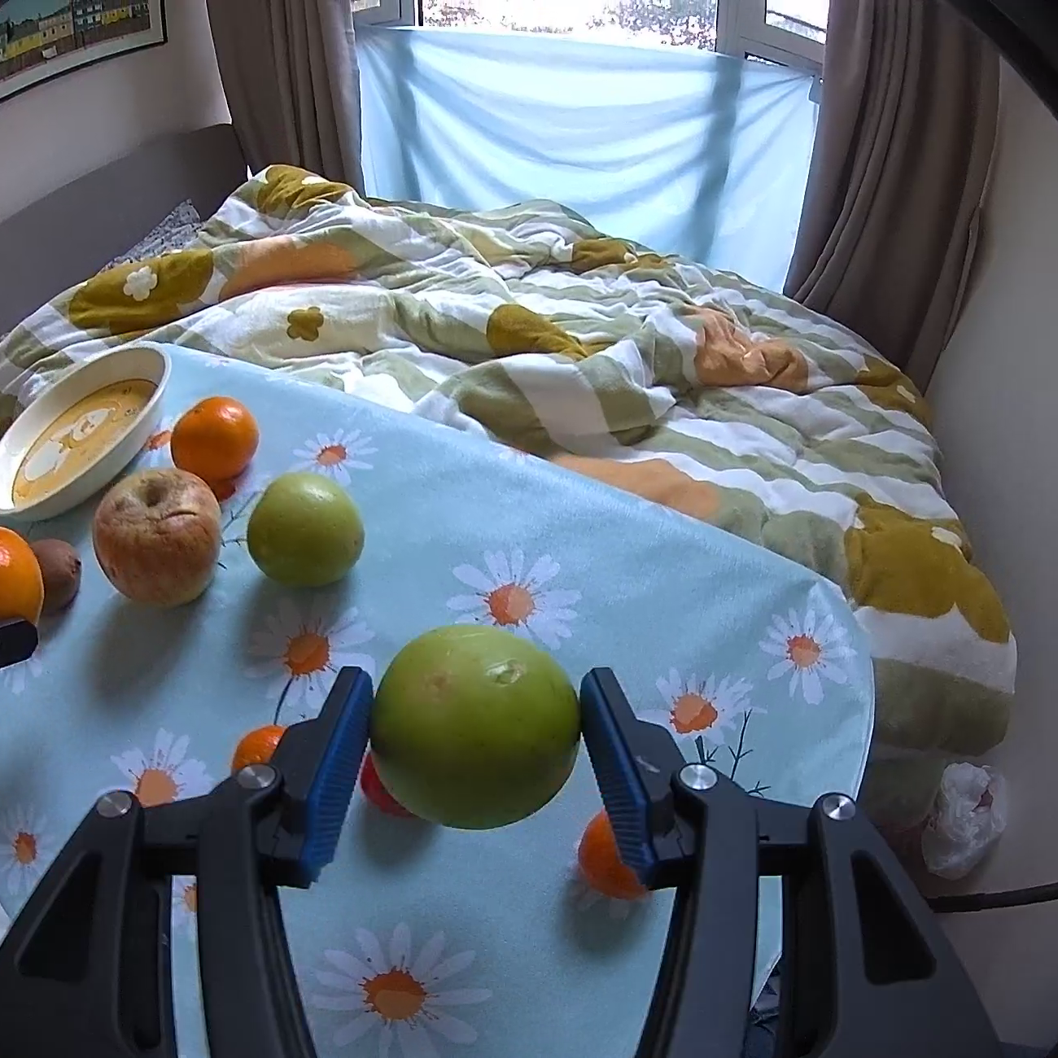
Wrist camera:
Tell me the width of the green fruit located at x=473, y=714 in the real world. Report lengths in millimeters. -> approx. 47 millimeters
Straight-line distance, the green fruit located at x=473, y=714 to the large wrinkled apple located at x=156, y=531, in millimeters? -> approx. 175 millimeters
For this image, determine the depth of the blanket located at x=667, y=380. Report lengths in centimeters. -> approx. 63.0 centimeters
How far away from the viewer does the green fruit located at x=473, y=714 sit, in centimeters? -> approx. 9.9 centimeters
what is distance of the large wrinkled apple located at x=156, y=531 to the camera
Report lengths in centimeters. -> approx. 19.2 centimeters
